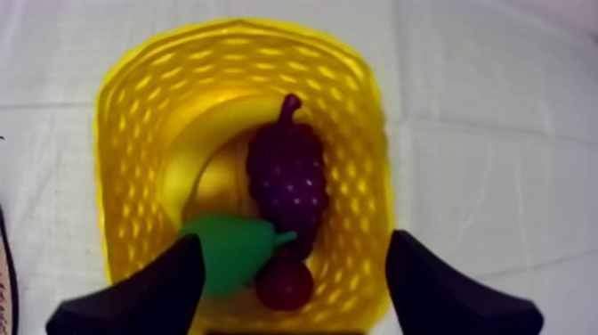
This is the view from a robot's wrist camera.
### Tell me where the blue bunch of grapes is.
The grapes are purple, not blue; they're inside the basket.

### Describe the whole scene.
A yellow basket with a patterned, woven-looking wall sits on a pale, creased surface. Inside are a yellow banana, a bunch of purple grapes, a green pear-shaped item and a round dark red item. Two dark gripper fingers reach in from the bottom of the view.

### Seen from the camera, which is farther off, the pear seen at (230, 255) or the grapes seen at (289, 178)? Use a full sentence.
Of the pear seen at (230, 255) and the grapes seen at (289, 178), the one sitting further away is the grapes.

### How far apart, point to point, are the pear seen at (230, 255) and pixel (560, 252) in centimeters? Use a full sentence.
The pear seen at (230, 255) and pixel (560, 252) are 42.7 cm apart.

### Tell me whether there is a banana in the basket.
Yes, there is a banana.

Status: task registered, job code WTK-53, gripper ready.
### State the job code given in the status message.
WTK-53

